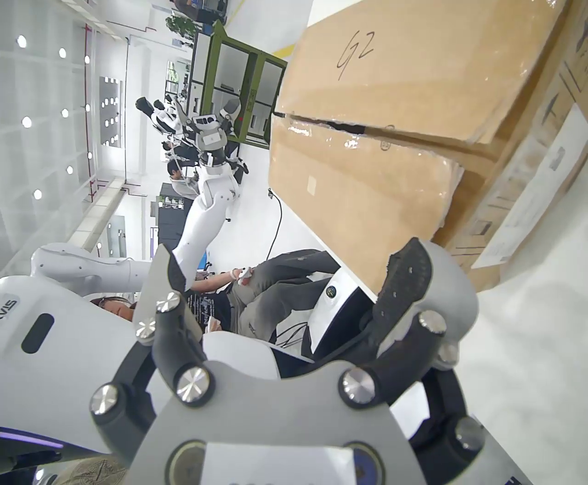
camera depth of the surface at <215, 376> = 2 inches
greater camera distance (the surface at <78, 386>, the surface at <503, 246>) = The surface at <78, 386>
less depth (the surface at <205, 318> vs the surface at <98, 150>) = The surface at <205, 318>
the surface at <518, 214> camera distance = 6 inches
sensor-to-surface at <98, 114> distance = 192 inches
